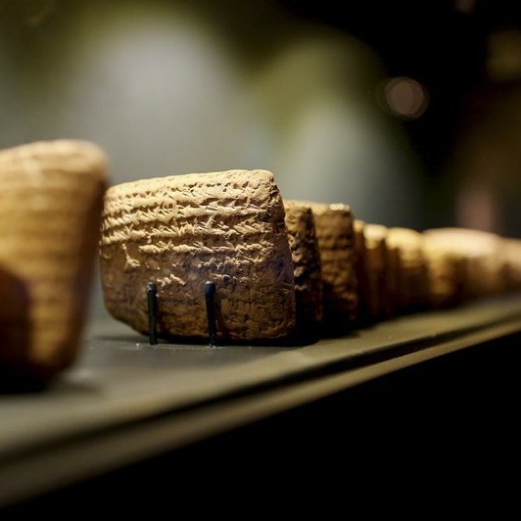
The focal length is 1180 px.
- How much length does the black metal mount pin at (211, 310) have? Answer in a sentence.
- Lengthwise, the black metal mount pin at (211, 310) comes in at around 0.6 inches.
